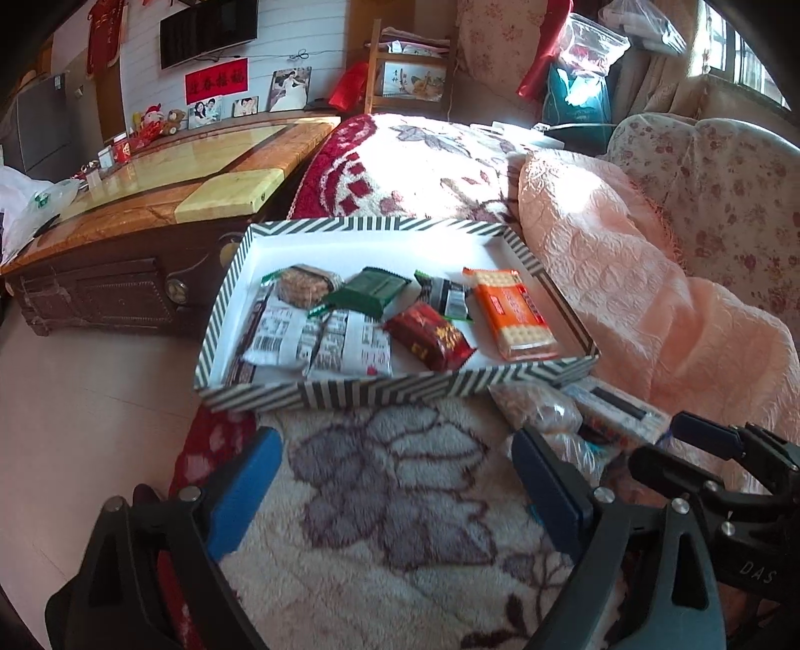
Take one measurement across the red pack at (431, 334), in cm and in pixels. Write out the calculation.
True span ≈ 3.6 cm
Endpoints: (414, 355), (445, 319)
Apparent span = sqrt((445 - 414)^2 + (355 - 319)^2) = 48 px
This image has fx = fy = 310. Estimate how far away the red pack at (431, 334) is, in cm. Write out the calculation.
Distance = focal length * true span / apparent span = 310 * 3.6 / 48 = 23.2 cm
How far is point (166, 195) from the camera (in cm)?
43.1
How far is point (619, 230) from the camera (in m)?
0.313
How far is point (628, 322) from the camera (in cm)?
25.8
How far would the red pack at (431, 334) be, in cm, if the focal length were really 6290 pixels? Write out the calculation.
Distance = focal length * true span / apparent span = 6290 * 3.6 / 48 = 471.8 cm
